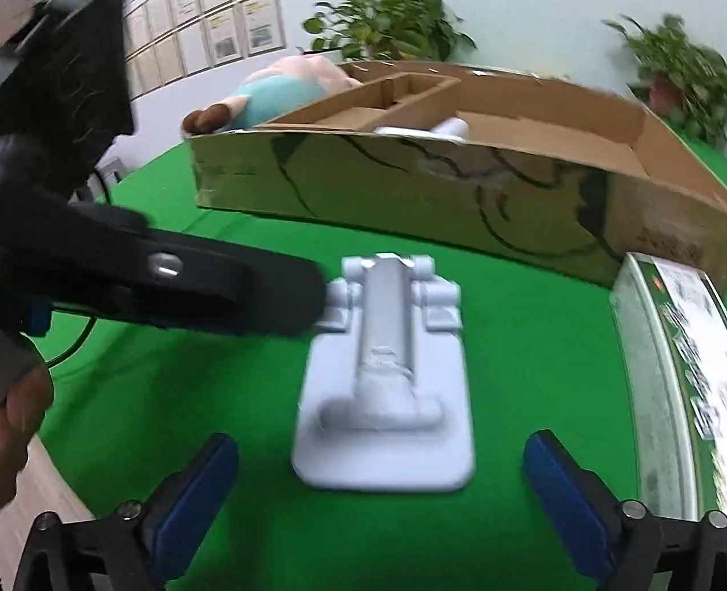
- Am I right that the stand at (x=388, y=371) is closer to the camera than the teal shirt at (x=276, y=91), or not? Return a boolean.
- True
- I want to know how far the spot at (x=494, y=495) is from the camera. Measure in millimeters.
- 103 mm
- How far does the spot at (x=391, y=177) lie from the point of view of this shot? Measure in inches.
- 7.1 in
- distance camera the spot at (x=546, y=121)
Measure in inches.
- 15.3 in
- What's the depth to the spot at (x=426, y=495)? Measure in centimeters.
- 10.7 cm
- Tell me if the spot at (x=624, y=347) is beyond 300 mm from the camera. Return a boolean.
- False
